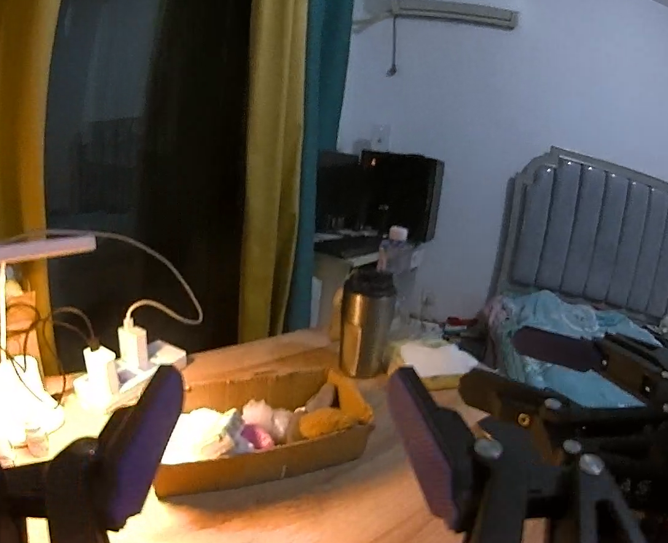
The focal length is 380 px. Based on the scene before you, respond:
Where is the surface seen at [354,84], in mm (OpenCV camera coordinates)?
(160, -1165, 2157)

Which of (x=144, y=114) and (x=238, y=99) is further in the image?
(x=238, y=99)

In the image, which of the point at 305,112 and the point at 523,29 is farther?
the point at 523,29

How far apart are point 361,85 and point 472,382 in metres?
2.326

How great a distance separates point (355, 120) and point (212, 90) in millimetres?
1199

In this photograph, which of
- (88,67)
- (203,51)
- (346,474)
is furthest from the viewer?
(203,51)

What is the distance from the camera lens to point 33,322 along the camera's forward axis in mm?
396

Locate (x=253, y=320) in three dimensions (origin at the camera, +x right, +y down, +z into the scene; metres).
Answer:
(-0.253, 0.153, 1.163)

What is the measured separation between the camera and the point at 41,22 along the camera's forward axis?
1.119 ft

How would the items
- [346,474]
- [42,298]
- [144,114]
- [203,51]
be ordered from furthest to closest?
[203,51]
[144,114]
[42,298]
[346,474]

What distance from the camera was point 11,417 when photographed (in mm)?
306

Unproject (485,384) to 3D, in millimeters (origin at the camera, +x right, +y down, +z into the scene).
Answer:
(71, 50, 157)

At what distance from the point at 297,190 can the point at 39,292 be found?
85.7cm

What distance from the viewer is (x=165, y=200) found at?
1118 mm

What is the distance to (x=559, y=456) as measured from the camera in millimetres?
101

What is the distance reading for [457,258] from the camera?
7.290 ft

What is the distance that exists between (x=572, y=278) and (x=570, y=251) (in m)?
0.163

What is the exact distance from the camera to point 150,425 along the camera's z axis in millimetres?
86

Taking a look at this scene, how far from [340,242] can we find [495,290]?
44.84 inches

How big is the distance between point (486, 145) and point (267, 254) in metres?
1.583

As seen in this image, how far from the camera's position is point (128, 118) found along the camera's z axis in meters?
0.958

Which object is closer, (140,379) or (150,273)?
(140,379)

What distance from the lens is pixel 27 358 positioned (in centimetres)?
37.7
